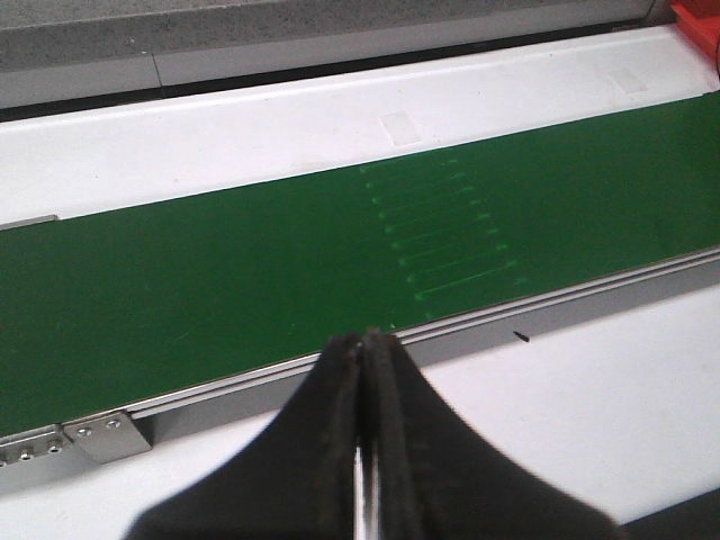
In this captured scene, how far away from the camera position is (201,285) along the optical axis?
365mm

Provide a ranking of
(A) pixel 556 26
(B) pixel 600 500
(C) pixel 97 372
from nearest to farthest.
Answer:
(C) pixel 97 372 < (B) pixel 600 500 < (A) pixel 556 26

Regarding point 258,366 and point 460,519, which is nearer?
point 460,519

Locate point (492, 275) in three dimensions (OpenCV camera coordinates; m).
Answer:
(0.091, 0.021, 0.381)

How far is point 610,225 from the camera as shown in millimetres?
413

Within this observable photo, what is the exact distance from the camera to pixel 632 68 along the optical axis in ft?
2.13

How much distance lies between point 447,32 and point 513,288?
1.182ft

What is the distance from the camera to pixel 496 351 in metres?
0.42

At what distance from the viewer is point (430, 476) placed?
0.07 metres

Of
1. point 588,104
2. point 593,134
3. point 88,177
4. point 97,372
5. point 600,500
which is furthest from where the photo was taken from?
point 588,104

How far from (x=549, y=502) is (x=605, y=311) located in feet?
1.41

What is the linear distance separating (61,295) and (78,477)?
4.62 inches

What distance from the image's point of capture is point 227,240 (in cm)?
38.7

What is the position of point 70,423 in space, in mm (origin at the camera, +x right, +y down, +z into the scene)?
(-161, 99, 309)

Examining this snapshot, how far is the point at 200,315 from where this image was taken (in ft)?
1.15

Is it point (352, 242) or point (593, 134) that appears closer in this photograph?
point (352, 242)

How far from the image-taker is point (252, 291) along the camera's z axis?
1.195ft

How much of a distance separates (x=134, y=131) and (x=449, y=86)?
333mm

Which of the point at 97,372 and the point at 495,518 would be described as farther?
the point at 97,372

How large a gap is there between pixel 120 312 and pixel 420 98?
15.11 inches

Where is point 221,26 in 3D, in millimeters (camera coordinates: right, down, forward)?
(-131, -205, 521)

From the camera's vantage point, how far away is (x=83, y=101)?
1.827 ft

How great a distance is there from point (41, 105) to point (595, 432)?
1.880 ft
